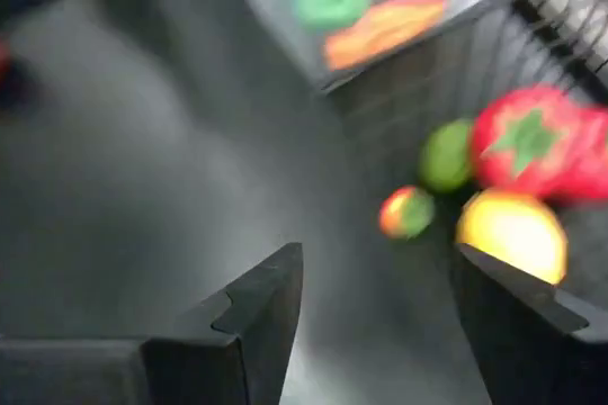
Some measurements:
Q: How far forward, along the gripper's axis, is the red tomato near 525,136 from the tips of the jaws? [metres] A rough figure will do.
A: Still 0.12 m.
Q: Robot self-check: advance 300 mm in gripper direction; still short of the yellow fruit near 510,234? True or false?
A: false
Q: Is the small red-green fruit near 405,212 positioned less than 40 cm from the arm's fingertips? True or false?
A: true
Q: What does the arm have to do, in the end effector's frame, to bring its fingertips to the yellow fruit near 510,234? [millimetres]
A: It's 95 mm right, 50 mm down and 124 mm forward.
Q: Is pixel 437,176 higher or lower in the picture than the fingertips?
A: Pixel 437,176 is higher in the picture.
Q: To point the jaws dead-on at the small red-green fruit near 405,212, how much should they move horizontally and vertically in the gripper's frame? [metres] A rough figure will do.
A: Go 0.03 m right and 0.05 m down.
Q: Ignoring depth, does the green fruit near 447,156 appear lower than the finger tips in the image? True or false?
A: False.
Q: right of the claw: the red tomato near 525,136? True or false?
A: true
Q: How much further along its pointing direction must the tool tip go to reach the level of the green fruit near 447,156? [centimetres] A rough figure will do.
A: Something like 16 cm.
